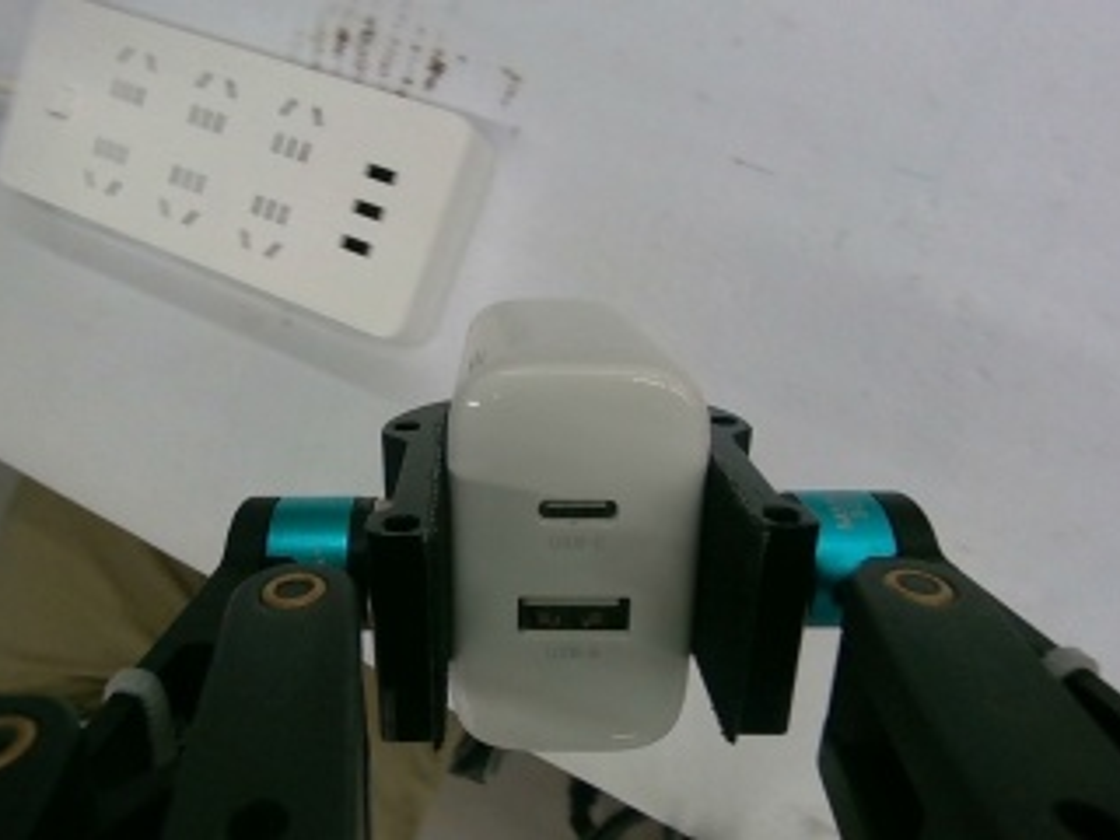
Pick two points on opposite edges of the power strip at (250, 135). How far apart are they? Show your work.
True size ≈ 8.5 cm
Endpoints: (207, 267), (275, 62)
Size in pixels = √((275 - 207)² + (267 - 62)²) = 216 px
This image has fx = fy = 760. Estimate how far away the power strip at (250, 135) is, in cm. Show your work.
Depth = focal length × true size / size in pixels = 760 × 8.5 / 216 = 29.9 cm
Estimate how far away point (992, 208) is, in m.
0.25
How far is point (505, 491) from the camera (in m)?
0.09
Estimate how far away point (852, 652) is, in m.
0.07
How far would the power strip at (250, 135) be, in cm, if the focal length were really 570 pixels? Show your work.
Depth = focal length × true size / size in pixels = 570 × 8.5 / 216 = 22.4 cm
